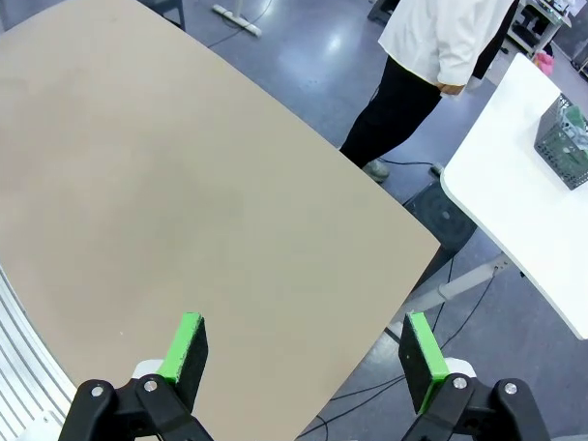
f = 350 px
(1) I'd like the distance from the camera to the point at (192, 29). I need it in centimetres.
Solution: 211.4 centimetres
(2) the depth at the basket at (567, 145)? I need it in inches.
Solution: 32.0 inches
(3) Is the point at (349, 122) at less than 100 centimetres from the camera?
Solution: no
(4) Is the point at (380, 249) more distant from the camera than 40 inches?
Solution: no
